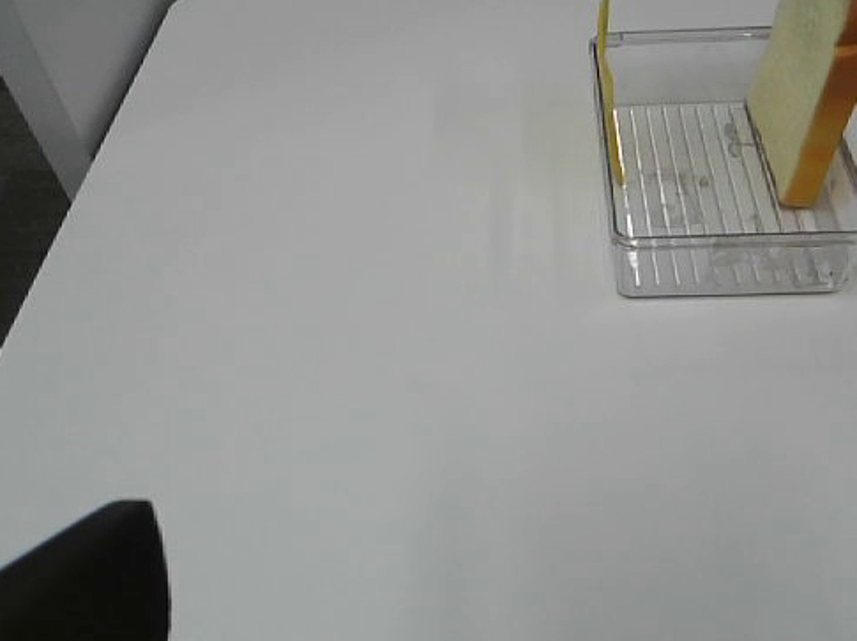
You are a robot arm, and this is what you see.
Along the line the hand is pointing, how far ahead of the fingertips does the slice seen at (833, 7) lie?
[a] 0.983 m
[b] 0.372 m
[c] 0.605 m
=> [b] 0.372 m
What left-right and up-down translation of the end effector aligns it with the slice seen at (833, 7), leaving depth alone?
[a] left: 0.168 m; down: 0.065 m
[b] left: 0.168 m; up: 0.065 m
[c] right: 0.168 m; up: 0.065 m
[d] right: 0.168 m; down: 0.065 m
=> [c] right: 0.168 m; up: 0.065 m
